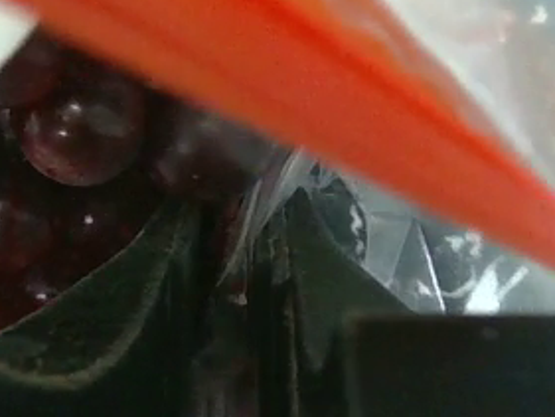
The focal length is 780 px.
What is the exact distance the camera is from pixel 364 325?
0.037 m

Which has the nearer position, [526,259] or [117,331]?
[117,331]

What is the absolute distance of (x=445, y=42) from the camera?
155 mm

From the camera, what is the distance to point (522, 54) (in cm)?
15.5

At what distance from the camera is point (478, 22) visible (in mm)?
156

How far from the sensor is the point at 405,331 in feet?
0.116

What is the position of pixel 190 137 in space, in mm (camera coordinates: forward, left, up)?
(128, 14, 12)

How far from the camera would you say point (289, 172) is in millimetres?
137

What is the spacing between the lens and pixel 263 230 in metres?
0.128

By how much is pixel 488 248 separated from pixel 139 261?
8.2 cm

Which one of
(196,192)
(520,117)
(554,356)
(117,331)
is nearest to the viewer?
(554,356)

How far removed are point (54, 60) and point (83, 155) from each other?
0.015 m

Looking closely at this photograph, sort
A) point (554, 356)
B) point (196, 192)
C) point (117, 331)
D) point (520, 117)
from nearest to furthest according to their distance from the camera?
point (554, 356) < point (117, 331) < point (196, 192) < point (520, 117)

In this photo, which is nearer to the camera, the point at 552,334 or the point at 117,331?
the point at 552,334

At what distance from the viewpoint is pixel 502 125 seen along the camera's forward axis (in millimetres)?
155

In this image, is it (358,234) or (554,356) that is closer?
(554,356)

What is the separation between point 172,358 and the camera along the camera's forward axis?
10.0 centimetres

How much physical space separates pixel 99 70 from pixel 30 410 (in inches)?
3.30

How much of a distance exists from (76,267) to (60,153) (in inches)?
0.87

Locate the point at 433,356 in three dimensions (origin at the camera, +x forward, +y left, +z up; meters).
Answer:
(0.035, -0.007, -0.006)

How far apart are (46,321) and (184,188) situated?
5.2cm

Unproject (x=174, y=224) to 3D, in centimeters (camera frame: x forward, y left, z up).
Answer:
(12.0, 1.6, -0.2)

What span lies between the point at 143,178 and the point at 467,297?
7.0cm
